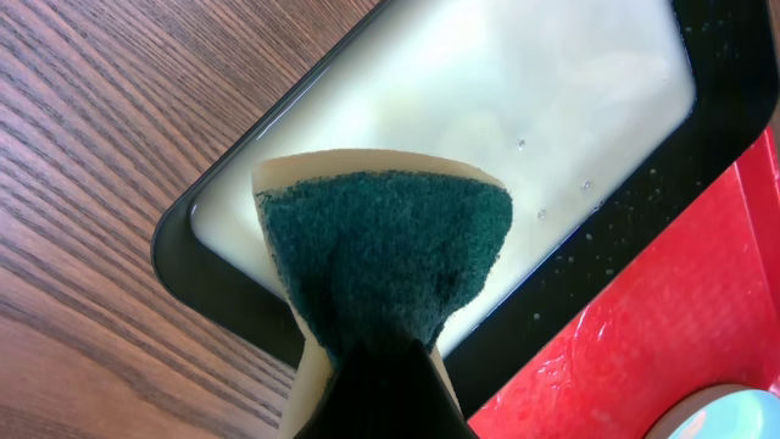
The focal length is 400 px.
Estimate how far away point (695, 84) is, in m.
0.232
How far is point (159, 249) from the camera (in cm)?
12.9
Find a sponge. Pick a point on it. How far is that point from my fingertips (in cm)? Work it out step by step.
Where the fingertips would meet: pixel (386, 360), depth: about 9.5 cm
Sponge: pixel (385, 235), depth: about 8.4 cm
Ahead = object depth - fingertip depth = 8.4 - 9.5 = -1.1 cm
Right of the fingertips: about 0.0 cm
Down from the fingertips: about -3.0 cm
Distance = sqrt(ahead^2 + right^2 + down^2) = sqrt((-1.1)^2 + 0.0^2 + (-3.0)^2) = 3.2 cm
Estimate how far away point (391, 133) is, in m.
0.184
